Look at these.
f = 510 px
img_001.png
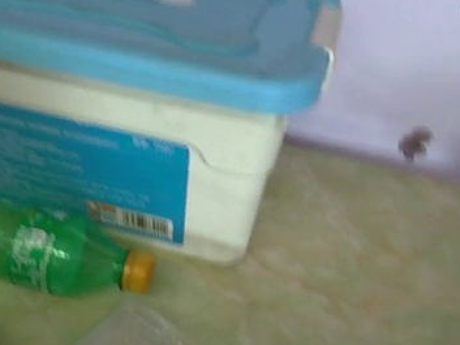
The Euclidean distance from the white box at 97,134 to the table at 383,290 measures 26 centimetres.
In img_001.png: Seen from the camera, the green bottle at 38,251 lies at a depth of 34 centimetres.
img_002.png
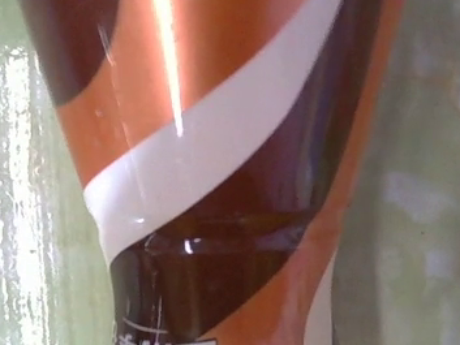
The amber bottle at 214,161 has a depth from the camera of 6 centimetres.
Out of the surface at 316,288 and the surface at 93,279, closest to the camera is the surface at 316,288.
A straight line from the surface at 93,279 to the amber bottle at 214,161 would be 5 centimetres long.
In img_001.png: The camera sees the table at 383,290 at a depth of 42 centimetres.
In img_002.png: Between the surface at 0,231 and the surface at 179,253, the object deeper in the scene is the surface at 0,231.
